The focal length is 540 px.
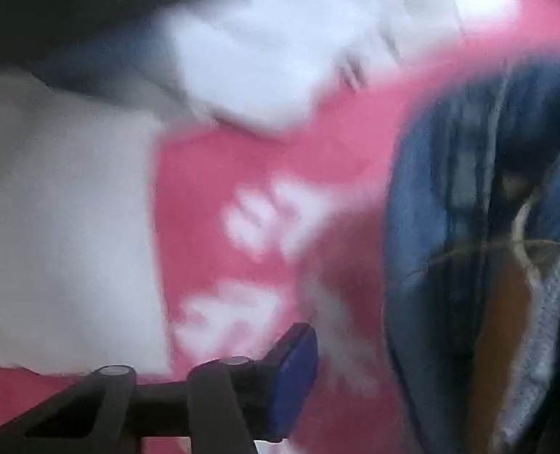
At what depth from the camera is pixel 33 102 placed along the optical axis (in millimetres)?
192

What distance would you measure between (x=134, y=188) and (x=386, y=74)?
5.11 inches

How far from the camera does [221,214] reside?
207mm

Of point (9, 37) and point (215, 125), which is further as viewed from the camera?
point (215, 125)

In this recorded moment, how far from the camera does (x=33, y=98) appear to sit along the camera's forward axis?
192mm

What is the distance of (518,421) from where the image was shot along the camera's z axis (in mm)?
75

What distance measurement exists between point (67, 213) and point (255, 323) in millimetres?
79

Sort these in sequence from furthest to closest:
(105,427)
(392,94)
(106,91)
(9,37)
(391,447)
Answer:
(392,94) > (106,91) > (391,447) > (9,37) > (105,427)

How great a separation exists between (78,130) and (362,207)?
4.56 inches

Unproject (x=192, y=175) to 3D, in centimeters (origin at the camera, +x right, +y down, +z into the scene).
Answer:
(-3.5, -2.0, 21.5)

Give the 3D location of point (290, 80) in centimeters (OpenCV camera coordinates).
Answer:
(0.3, -6.3, 22.9)

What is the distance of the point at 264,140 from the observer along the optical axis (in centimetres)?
22.5

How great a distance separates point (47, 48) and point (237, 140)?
3.60 inches

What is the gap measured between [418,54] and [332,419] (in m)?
0.180

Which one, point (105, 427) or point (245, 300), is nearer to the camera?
point (105, 427)

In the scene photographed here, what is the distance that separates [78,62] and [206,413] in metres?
0.157

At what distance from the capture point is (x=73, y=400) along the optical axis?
8.9cm

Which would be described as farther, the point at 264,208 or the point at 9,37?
the point at 264,208

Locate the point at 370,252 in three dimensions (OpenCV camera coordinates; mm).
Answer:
(34, 10, 202)

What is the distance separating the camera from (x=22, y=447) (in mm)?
71

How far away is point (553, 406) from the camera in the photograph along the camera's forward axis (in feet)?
0.251

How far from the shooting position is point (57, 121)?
19.5cm

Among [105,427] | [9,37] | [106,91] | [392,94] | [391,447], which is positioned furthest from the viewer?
[392,94]
